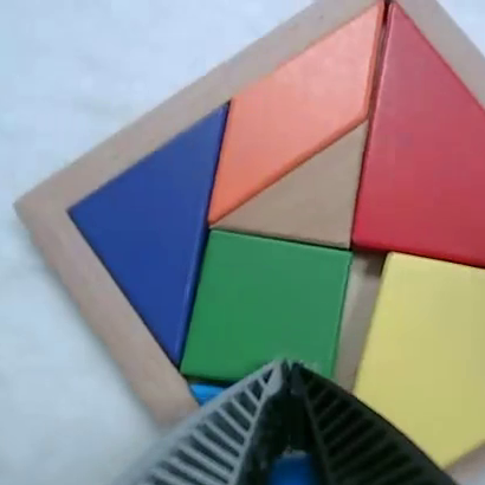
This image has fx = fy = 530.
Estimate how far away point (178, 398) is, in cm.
13.1
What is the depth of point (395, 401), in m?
0.126
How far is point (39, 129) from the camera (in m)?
0.148
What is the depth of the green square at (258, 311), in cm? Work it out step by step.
Real span ~ 3.7 cm
Opposite edges: (194, 301), (340, 325)
Apparent span = sqrt((340 - 194)**2 + (325 - 301)**2) = 148 px
Depth = focal length * real span / apparent span = 530 * 3.7 / 148 = 13.2 cm
